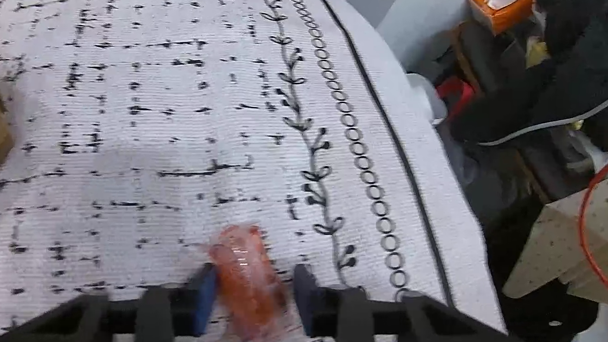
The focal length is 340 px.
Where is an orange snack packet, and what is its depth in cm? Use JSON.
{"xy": [247, 282], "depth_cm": 14.0}
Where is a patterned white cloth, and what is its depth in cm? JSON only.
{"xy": [149, 105], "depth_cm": 18.7}
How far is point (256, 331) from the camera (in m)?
0.140
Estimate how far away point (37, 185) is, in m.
0.148
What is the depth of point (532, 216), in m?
0.426
